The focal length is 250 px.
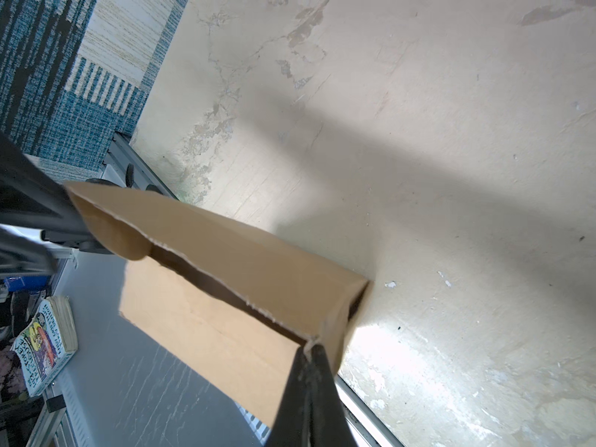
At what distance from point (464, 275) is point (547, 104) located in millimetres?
153

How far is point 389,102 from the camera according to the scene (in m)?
0.272

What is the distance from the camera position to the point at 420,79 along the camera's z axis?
0.257m

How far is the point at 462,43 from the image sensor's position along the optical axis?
239 mm

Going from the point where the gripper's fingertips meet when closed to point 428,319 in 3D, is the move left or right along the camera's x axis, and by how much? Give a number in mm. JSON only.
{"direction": "right", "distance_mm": 120}

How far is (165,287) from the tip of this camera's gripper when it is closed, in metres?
0.110

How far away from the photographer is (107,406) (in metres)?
0.488

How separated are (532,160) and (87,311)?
30.79 inches

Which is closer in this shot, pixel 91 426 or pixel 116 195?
pixel 116 195

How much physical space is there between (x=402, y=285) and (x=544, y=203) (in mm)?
132

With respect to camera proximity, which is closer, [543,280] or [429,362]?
[543,280]

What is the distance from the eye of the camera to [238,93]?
40.0 centimetres

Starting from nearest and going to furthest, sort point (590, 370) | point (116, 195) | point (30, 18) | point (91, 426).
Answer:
point (116, 195) < point (590, 370) < point (30, 18) < point (91, 426)

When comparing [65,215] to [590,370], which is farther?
[590,370]

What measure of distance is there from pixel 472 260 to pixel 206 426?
0.393 metres

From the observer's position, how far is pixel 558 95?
198 mm

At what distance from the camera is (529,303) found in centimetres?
19.6

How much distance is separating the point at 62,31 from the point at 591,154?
762 mm

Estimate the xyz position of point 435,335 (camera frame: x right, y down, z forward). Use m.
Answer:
(0.128, 0.097, 0.229)

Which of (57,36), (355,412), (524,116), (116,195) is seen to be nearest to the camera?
(116,195)

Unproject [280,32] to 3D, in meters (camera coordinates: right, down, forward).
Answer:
(-0.025, -0.262, 0.367)

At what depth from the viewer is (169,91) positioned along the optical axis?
0.503 m

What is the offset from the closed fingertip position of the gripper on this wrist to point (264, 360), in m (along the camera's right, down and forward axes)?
(-0.021, 0.019, 0.041)

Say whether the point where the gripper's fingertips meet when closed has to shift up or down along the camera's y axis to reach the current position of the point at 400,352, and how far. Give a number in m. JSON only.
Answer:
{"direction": "down", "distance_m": 0.068}

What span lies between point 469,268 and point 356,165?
0.147 m

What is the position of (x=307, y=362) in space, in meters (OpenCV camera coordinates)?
(0.003, 0.043, 0.084)

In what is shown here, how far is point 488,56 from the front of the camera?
8.91 inches
